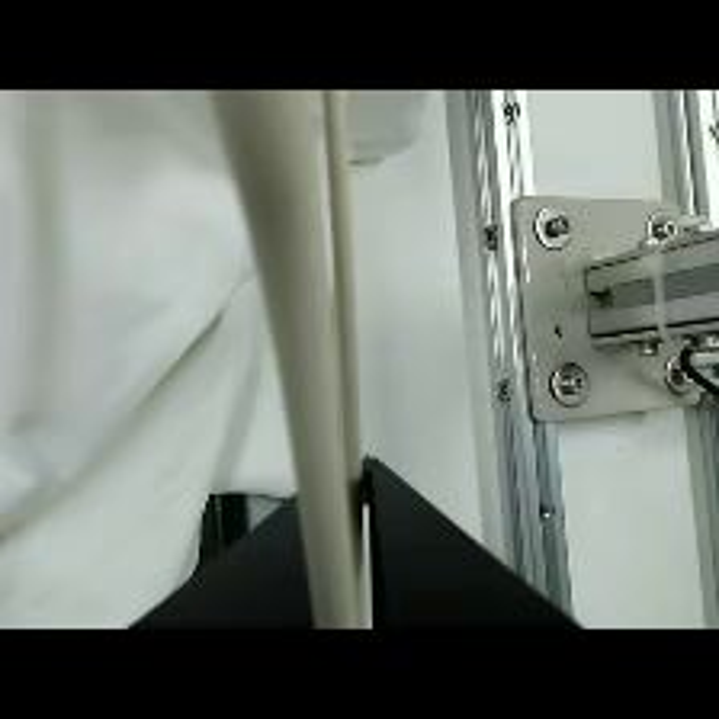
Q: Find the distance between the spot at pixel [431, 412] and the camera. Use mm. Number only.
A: 337
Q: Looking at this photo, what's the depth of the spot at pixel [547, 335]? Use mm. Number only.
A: 345
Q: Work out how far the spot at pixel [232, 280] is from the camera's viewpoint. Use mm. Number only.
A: 300
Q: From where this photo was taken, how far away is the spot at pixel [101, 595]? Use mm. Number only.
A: 264
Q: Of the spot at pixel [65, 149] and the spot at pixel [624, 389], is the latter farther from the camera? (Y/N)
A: Y
